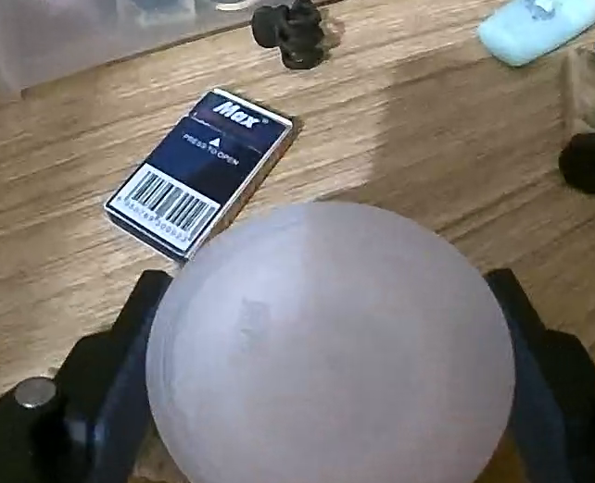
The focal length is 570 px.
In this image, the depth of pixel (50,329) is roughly 12.7 cm.
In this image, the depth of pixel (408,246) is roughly 10.2 cm.
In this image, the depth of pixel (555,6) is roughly 16.7 cm.
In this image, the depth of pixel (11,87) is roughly 15.6 cm.
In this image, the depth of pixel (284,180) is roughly 14.8 cm.
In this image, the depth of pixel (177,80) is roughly 16.6 cm.
